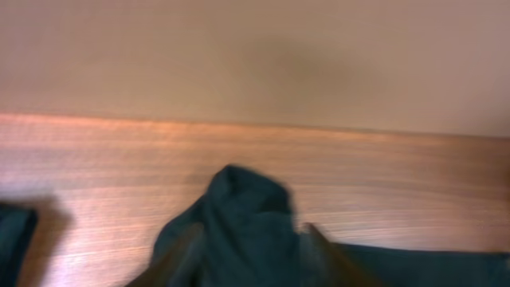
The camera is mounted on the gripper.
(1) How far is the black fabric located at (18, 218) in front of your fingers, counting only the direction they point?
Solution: It's 11.4 cm.
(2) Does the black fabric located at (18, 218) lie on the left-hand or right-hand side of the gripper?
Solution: Left, I think.
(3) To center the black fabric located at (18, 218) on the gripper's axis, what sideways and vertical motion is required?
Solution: The gripper should go 22.3 cm to the left and 9.7 cm down.
